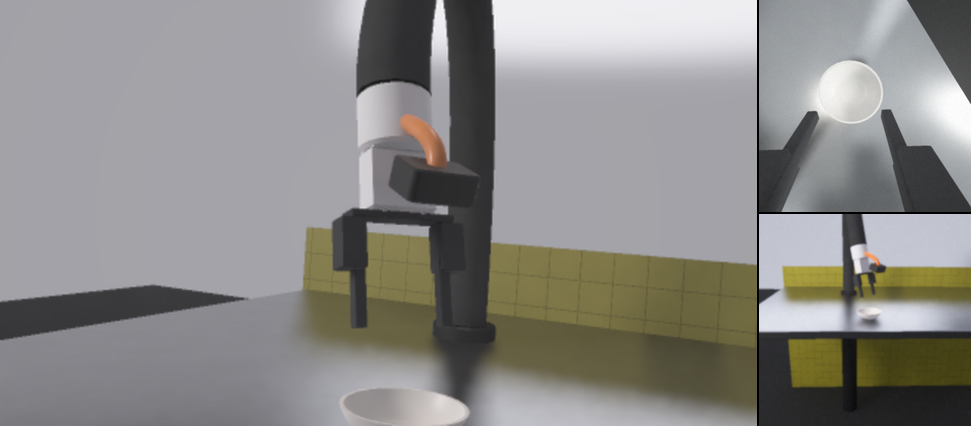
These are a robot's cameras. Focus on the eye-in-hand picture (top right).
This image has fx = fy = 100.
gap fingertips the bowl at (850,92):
82 mm.
